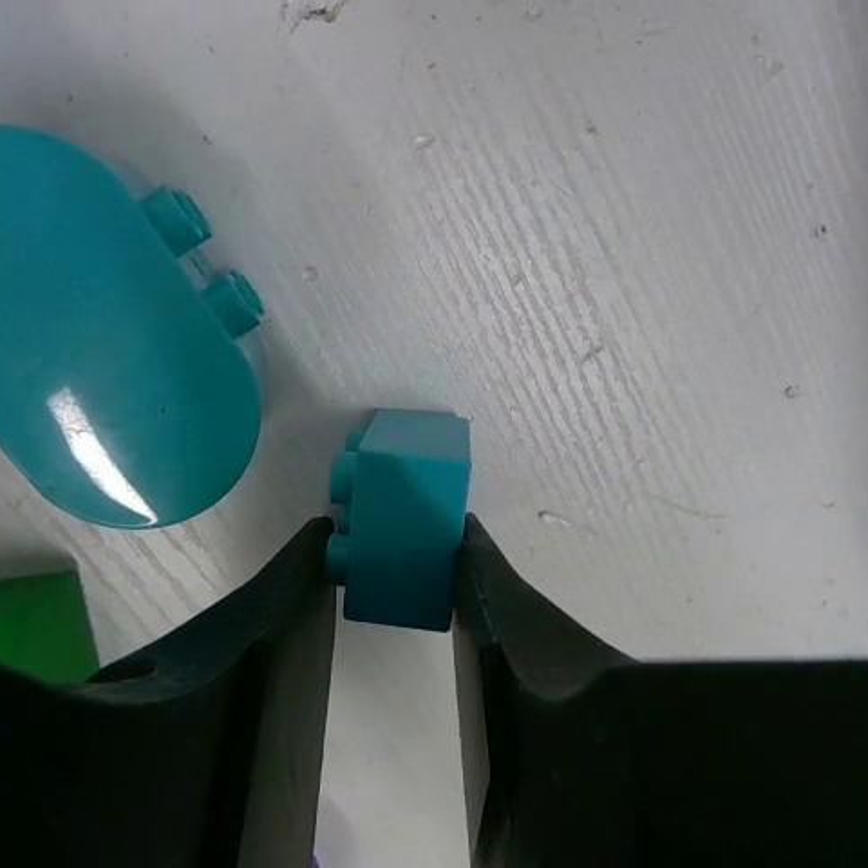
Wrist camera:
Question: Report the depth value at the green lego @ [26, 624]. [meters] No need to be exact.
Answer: 0.13

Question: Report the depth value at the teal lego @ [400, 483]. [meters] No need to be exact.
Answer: 0.12

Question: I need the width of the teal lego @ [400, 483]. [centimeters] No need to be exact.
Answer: 2

